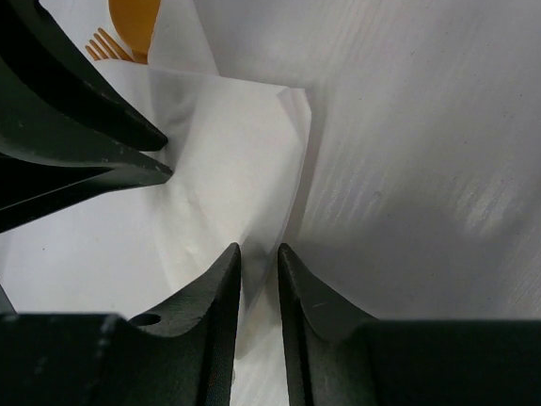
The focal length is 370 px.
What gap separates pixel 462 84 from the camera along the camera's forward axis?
0.381 ft

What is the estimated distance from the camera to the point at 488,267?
0.112 meters

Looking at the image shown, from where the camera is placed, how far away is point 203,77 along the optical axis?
6.90 inches

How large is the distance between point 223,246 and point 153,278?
0.057 meters

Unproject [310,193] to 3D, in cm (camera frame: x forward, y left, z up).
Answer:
(14.7, -1.5, 0.4)

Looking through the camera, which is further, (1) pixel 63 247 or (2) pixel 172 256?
(1) pixel 63 247

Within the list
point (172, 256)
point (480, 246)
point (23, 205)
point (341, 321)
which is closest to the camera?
point (341, 321)

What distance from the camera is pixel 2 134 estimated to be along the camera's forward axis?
2.90 inches

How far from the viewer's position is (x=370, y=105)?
5.24 inches

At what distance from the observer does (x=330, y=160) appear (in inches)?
5.58

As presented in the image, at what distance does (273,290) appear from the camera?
157 millimetres

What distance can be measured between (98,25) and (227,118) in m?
0.137

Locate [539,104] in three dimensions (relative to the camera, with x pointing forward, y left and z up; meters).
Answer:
(0.105, -0.076, 0.028)

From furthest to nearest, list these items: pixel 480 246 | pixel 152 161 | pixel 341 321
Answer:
pixel 152 161 > pixel 480 246 > pixel 341 321

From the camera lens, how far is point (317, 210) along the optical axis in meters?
0.145

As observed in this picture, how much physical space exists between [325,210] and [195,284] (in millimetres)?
63

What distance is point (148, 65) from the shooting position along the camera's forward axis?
190 mm

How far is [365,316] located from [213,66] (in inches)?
5.48

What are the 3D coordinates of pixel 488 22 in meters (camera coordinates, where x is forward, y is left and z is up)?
(0.112, -0.066, 0.055)

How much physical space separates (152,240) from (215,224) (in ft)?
0.165

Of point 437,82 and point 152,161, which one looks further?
point 152,161

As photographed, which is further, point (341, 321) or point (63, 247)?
point (63, 247)
